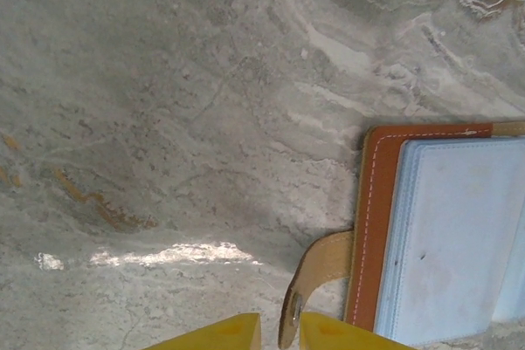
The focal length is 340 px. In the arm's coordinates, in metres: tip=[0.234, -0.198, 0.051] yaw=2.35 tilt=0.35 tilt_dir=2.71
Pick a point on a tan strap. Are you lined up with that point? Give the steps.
Tan strap: at (326, 261)
Spot straight below the gripper: (245, 264)
Error right in the picture ≈ 0.033 m
Error up in the picture ≈ -0.004 m
Picture right, in the arm's axes = (cos(yaw), sin(yaw)) = (cos(2.35), sin(2.35)) = (-0.703, 0.711)
Picture up, in the arm's axes = (-sin(yaw), cos(yaw)) = (-0.711, -0.703)
Move = error right × picture right + error up × picture up = 0.033 × (-0.703, 0.711) + (-0.004) × (-0.711, -0.703) = (-0.020, 0.026) m
New position = tip + move = (0.234, -0.198) + (-0.020, 0.026) = (0.214, -0.172) m
Distance to move = √((-0.020)² + 0.026²) = 0.033 m
Lined up (within 0.02 m)? 0.033 ≥ 0.02, so no
